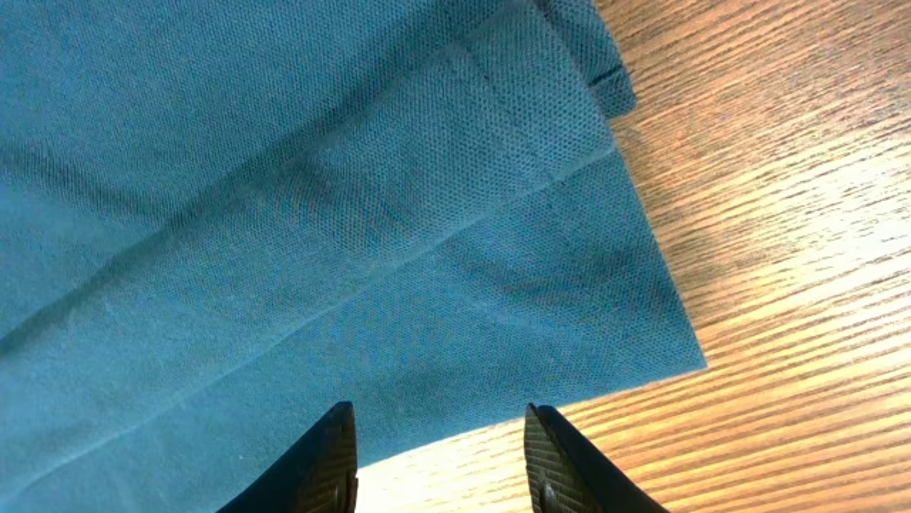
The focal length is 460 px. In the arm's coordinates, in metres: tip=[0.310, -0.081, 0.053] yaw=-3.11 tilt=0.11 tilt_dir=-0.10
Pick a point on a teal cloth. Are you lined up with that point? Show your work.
Teal cloth: at (323, 220)
Where the gripper would land: (471, 286)
Gap right in the picture ≈ -0.045 m
Gap up in the picture ≈ 0.022 m
Picture right, in the arm's axes = (cos(yaw), sin(yaw)) = (cos(-3.11), sin(-3.11)) = (-1.000, -0.032)
Picture up, in the arm's axes = (-sin(yaw), cos(yaw)) = (0.032, -1.000)
Move = gap right × picture right + gap up × picture up = -0.045 × (-1.000, -0.032) + 0.022 × (0.032, -1.000) = (0.046, -0.021) m
Target = tip + move = (0.310, -0.081) + (0.046, -0.021) = (0.356, -0.102) m
Distance to move = √(0.046² + (-0.021)²) = 0.051 m
Lined up (within 0.02 m)? 0.051 ≥ 0.02, so no
